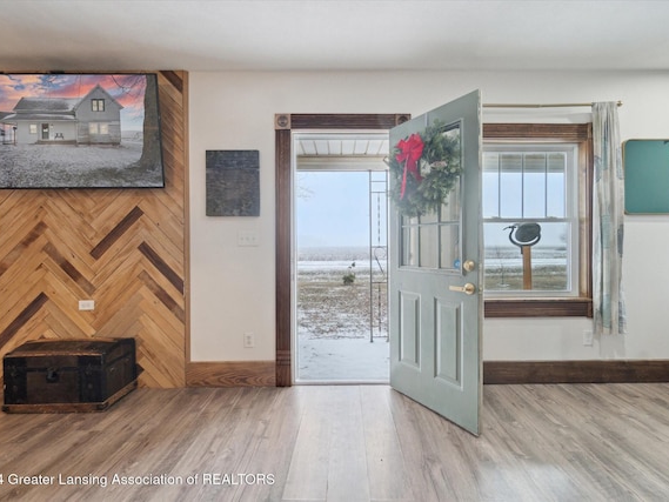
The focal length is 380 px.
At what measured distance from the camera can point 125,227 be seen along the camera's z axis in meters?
3.29

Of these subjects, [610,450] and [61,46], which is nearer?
[610,450]

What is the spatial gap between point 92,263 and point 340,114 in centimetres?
248

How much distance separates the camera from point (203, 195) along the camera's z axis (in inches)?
130

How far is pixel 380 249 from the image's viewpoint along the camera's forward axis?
555 cm

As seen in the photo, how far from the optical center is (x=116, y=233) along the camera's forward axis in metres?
3.30

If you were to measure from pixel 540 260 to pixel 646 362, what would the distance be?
1.24 m

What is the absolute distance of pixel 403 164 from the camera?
294cm

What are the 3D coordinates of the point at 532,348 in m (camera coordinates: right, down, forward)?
(1.74, 0.86, 3.27)

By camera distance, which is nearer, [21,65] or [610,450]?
[610,450]

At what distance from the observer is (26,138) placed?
311 centimetres

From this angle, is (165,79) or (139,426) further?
(165,79)

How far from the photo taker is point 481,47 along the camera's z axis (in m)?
2.84

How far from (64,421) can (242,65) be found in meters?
2.99

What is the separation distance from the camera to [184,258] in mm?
3294

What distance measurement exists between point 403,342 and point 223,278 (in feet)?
5.34

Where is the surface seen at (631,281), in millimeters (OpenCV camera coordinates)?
(2604, 267, 3220)

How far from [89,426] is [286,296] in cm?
161

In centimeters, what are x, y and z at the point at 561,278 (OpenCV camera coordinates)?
(209, 25, 342)

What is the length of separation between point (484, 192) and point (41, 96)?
376cm

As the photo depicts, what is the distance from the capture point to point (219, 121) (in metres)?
3.31

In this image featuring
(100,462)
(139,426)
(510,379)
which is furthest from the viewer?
(510,379)

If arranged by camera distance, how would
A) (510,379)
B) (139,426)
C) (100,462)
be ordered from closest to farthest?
(100,462) → (139,426) → (510,379)
